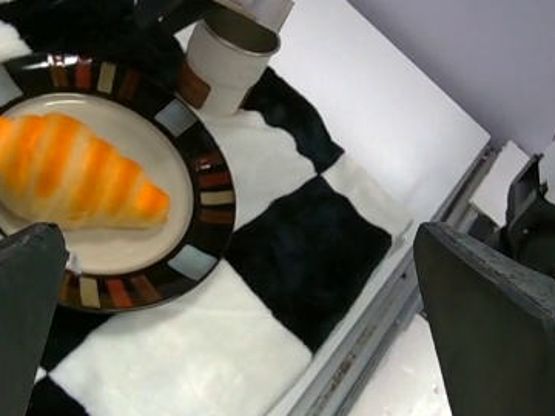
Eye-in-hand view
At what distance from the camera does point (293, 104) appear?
597 mm.
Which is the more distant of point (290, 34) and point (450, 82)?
Point (450, 82).
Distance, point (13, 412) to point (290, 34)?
651 mm.
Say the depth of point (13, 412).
119 mm.
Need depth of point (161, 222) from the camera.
440 mm.
